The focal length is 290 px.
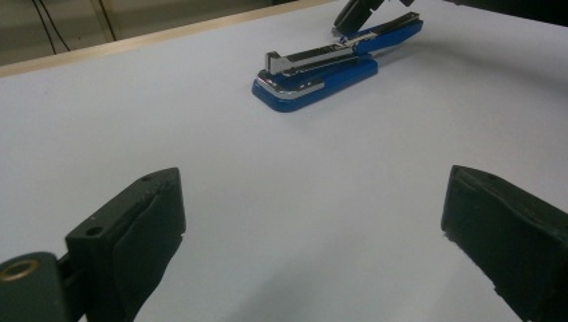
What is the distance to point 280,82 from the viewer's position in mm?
258

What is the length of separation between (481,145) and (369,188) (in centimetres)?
11.0

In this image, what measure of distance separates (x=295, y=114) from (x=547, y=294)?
0.688 feet

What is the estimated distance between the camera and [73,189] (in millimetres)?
189

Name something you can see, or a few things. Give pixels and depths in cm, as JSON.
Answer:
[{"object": "stapler", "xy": [315, 71], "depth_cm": 27.0}]

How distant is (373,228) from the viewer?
17.1 centimetres

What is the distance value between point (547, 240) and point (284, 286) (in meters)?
0.11

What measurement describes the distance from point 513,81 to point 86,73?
454 millimetres

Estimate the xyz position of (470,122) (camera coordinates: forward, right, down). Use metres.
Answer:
(0.252, 0.163, -0.034)

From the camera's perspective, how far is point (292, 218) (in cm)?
17.6

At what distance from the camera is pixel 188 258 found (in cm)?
15.6

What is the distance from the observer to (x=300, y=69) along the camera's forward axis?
10.27 inches

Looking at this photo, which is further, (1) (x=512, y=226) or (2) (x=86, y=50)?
(2) (x=86, y=50)

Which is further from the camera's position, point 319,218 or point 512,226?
point 319,218

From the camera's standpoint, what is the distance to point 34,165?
0.671ft

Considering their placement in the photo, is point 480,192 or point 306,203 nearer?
point 480,192

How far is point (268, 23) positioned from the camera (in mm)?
419

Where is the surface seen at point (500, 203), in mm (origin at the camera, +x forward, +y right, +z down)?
(72, 54, 10)
